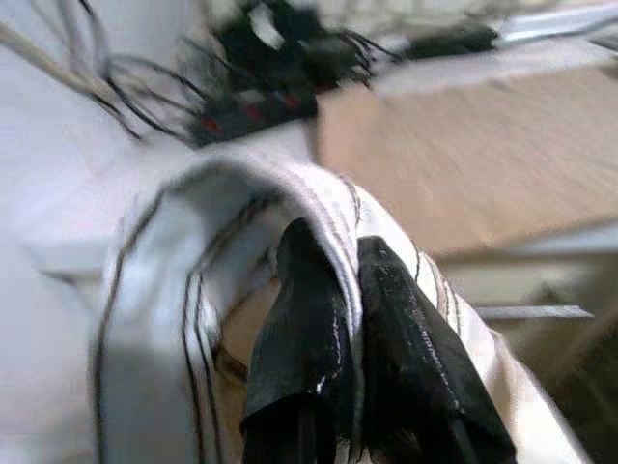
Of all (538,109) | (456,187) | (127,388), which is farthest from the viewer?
(538,109)

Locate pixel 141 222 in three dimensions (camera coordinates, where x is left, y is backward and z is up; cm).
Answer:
(4.4, -10.4, 0.1)

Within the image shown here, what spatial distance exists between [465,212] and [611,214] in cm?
9.1

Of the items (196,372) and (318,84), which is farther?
(318,84)

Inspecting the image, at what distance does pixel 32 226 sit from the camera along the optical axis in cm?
31.8

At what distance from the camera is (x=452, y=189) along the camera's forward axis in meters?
0.30

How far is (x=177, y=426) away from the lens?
10.3 centimetres

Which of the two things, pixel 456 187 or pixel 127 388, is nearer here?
pixel 127 388

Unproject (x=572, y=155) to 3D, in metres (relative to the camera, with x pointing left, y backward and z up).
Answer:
(-0.220, -0.321, 0.060)

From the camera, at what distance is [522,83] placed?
0.48 meters

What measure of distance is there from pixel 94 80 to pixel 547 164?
0.44 meters

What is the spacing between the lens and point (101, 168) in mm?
385

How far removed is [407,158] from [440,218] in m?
0.09

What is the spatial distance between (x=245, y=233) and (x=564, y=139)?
0.35 meters

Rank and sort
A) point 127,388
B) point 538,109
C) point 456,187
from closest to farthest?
point 127,388, point 456,187, point 538,109

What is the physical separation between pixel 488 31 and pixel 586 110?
30.5 centimetres

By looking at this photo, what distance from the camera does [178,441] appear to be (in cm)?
10.3

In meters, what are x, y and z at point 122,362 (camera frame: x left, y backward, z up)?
(0.049, -0.104, -0.036)

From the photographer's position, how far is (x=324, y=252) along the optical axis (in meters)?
0.07

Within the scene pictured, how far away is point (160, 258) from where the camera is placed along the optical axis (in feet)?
0.36

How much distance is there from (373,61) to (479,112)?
19.7 centimetres

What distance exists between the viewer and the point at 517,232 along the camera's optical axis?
0.839 feet

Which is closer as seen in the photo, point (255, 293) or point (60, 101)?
point (255, 293)
